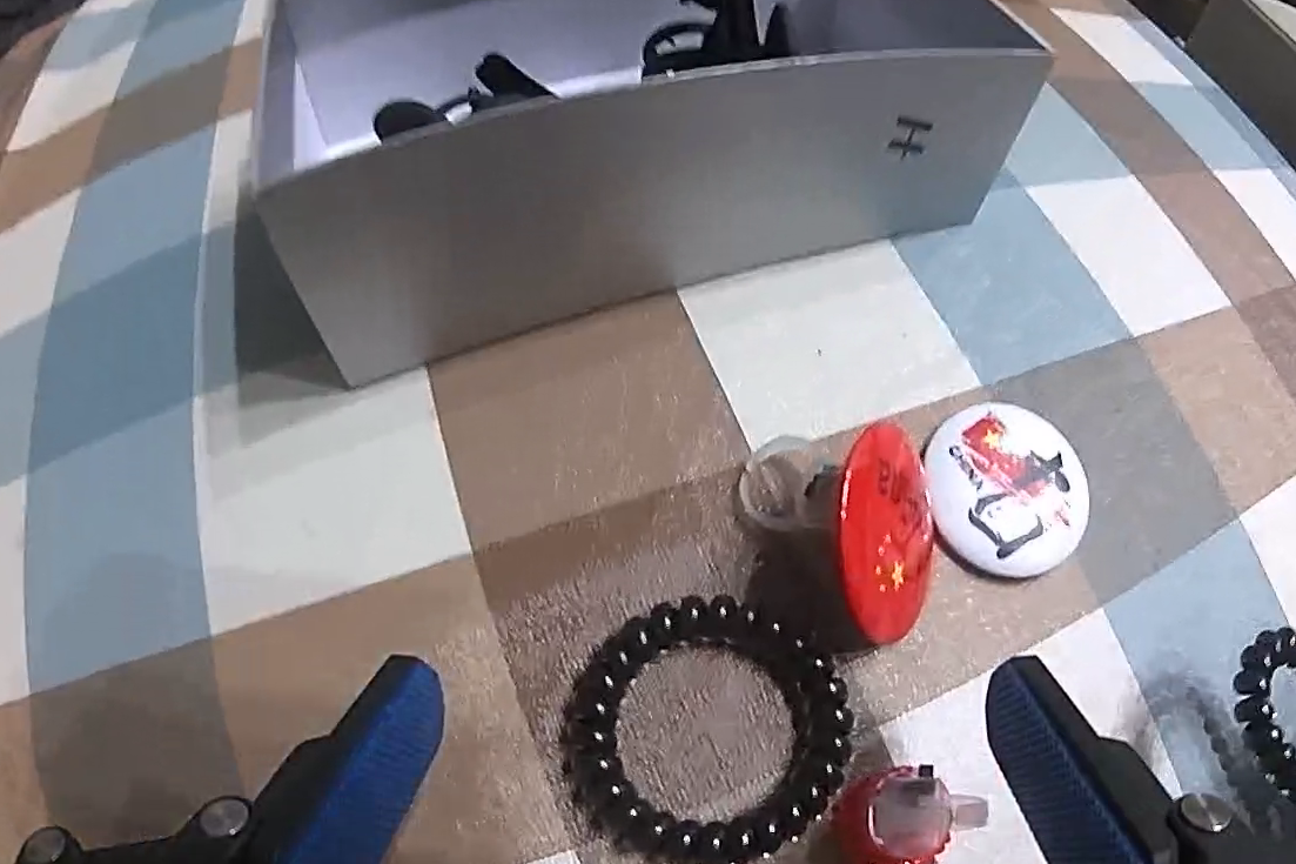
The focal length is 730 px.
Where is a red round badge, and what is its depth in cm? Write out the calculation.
Location: (886, 531)
Edges: (884, 421), (884, 643)
Span in the image = 643 - 421 = 222 px
True span: about 4.1 cm
Depth = focal length * true span / span in the image = 730 * 4.1 / 222 = 13.5 cm
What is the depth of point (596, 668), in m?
0.130
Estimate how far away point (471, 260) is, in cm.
13.6
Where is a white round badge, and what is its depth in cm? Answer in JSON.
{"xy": [1009, 494], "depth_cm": 15.4}
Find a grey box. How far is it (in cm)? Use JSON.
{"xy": [462, 234], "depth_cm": 12.8}
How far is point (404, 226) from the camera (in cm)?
12.0
